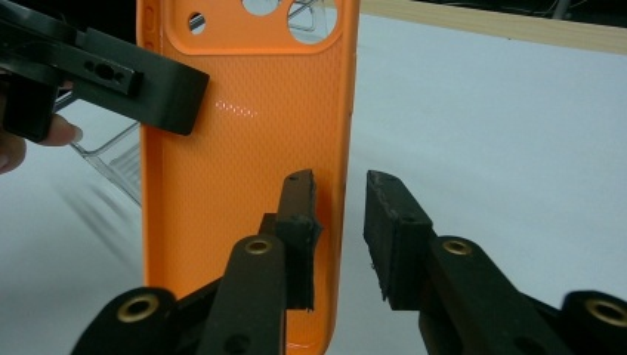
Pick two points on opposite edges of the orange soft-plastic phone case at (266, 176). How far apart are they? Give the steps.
Actual size ≈ 6.4 cm
Edge pixels: (142, 176), (345, 176)
Apparent size = 345 − 142 = 203 px
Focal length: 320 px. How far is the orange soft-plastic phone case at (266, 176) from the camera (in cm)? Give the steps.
Distance = focal length × actual size / apparent size = 320 × 6.4 / 203 = 10.1 cm
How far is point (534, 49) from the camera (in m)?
0.318
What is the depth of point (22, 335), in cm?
21.1
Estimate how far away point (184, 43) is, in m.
0.102
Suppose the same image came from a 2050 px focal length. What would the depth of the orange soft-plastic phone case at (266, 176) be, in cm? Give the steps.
Distance = focal length × actual size / apparent size = 2050 × 6.4 / 203 = 64.6 cm
